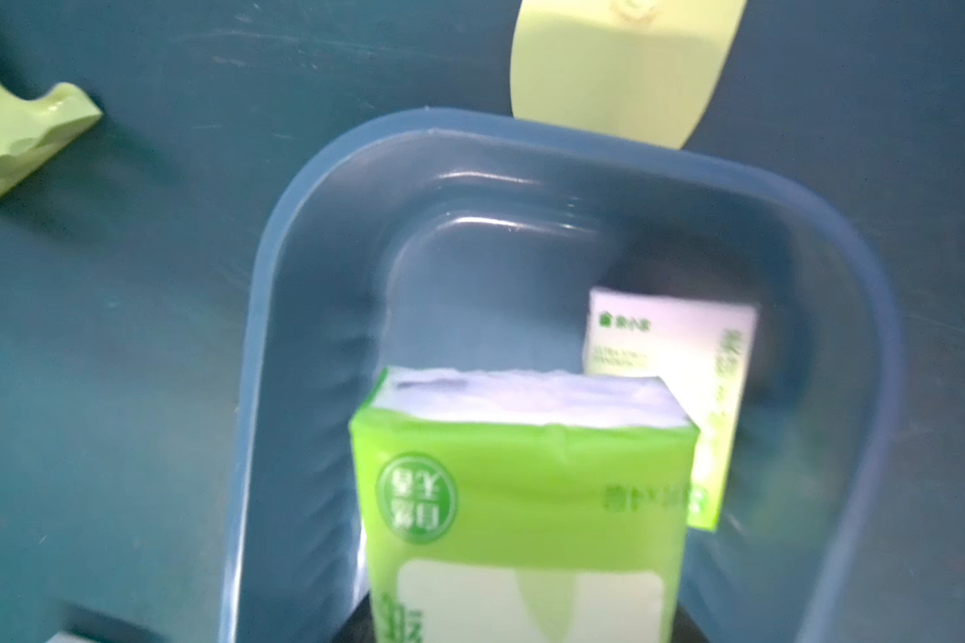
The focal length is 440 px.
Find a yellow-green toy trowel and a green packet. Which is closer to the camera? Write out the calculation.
Yellow-green toy trowel: pixel (617, 57), depth ≈ 15.3 cm
Green packet: pixel (525, 474), depth ≈ 5.9 cm
Compare the depths: 5.9 < 15.3
Answer: green packet
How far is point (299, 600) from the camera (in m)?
0.17
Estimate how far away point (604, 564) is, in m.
0.06
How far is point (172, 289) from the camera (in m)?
0.19
